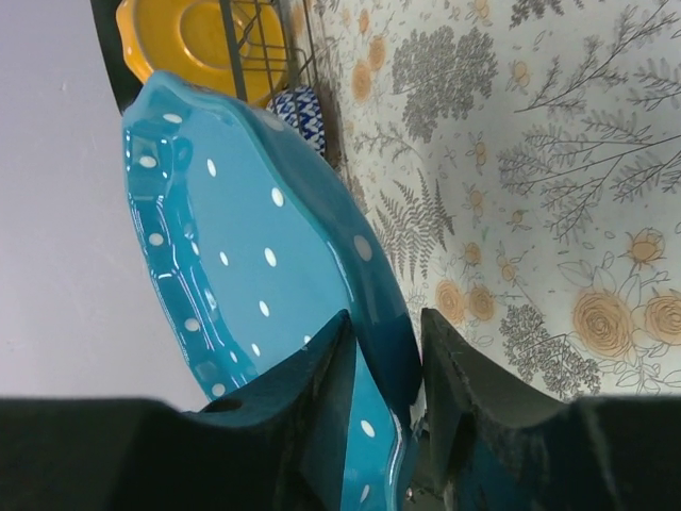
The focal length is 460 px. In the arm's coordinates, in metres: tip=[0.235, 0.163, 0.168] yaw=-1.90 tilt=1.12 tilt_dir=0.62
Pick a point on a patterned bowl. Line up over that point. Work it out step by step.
Patterned bowl: pixel (294, 103)
Spot straight below the gripper: (671, 242)
Error right in the picture ≈ -0.380 m
Error up in the picture ≈ 0.069 m
Picture right, in the arm's axes = (cos(yaw), sin(yaw)) = (cos(-1.90), sin(-1.90)) = (-0.323, -0.946)
Picture up, in the arm's axes = (-sin(yaw), cos(yaw)) = (0.946, -0.323)
Move = error right × picture right + error up × picture up = -0.380 × (-0.323, -0.946) + 0.069 × (0.946, -0.323) = (0.188, 0.337) m
Target = tip + move = (0.235, 0.163) + (0.188, 0.337) = (0.423, 0.500) m
Length of the move = √(0.188² + 0.337²) = 0.386 m
Lined up before moving (within 0.02 m)? 0.386 ≥ 0.02, so no
